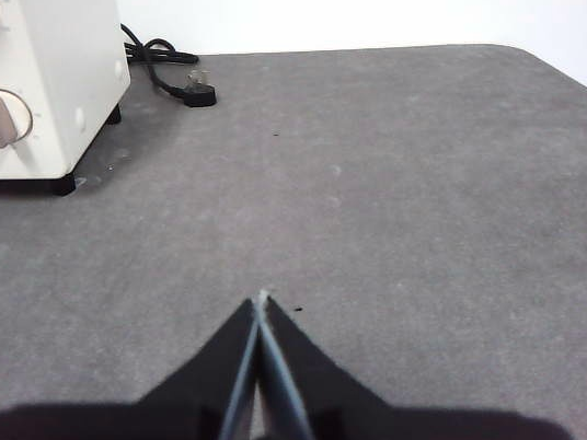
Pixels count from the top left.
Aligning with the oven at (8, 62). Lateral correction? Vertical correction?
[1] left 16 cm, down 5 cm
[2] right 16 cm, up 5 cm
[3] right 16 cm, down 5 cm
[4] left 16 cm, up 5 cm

4

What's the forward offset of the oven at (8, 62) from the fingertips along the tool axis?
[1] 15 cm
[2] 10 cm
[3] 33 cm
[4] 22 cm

4

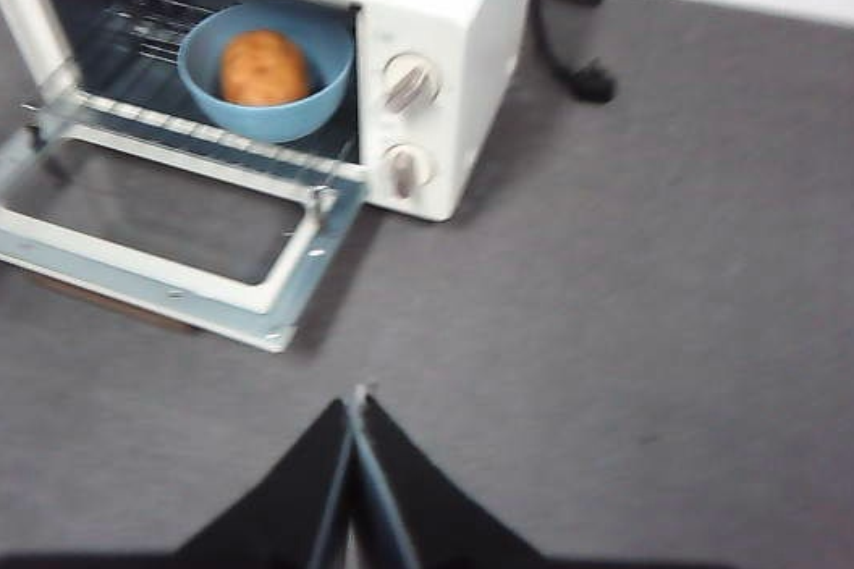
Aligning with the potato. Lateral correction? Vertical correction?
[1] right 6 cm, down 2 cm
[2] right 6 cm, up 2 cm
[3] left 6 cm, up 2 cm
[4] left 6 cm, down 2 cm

3

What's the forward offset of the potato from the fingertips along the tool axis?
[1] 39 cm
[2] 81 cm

1

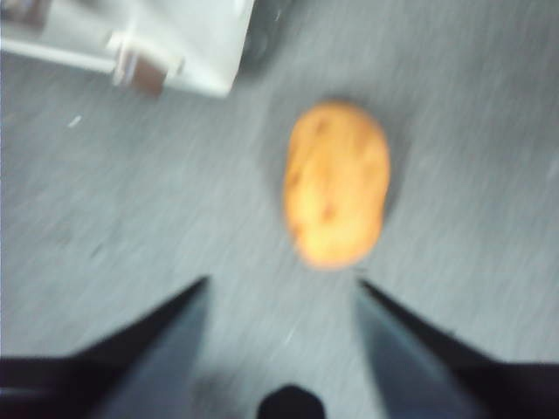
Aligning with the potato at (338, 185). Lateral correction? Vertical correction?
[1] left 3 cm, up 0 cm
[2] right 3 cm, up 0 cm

2

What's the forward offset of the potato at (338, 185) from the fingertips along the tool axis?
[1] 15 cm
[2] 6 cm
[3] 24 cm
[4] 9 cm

4

